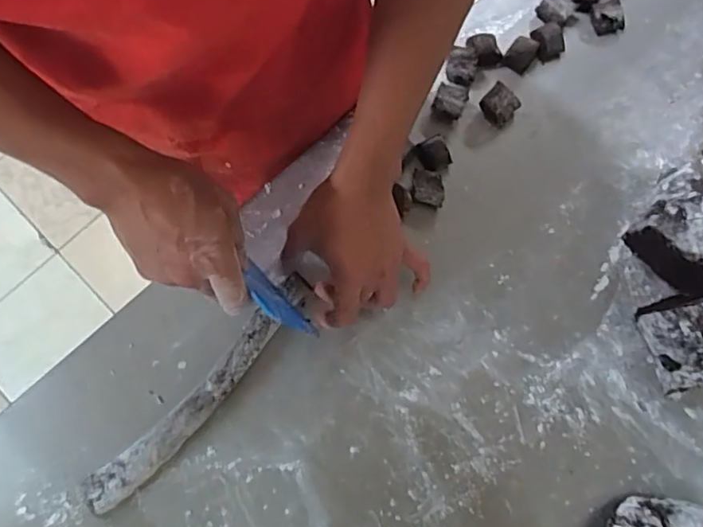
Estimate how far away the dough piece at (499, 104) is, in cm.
56.4
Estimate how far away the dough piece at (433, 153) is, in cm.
55.9
